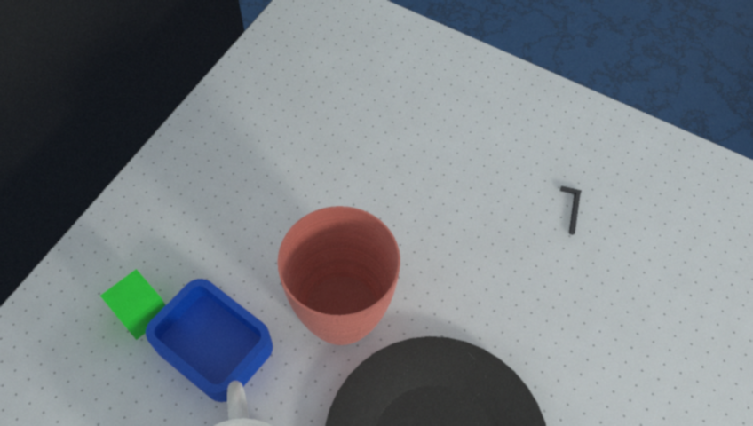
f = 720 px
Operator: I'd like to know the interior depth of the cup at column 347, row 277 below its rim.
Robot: About 102mm.
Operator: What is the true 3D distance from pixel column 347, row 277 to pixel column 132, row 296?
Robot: About 183mm.
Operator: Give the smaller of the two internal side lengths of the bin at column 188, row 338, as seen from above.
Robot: About 57mm.
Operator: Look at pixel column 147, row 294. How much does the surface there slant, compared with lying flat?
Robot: About 0 degrees.
